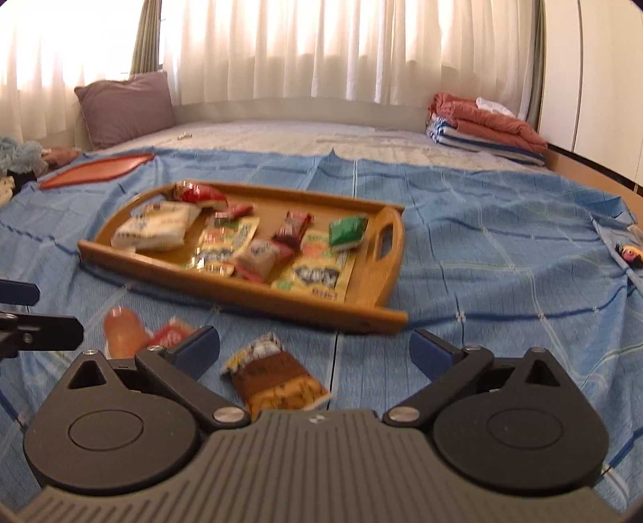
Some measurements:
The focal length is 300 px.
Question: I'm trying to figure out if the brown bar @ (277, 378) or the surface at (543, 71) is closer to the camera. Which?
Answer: brown bar @ (277, 378)

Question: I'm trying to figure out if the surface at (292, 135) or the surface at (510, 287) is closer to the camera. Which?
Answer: surface at (510, 287)

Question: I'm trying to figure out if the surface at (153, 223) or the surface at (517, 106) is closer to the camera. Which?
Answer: surface at (153, 223)

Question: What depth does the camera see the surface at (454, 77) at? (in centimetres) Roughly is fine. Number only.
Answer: 133

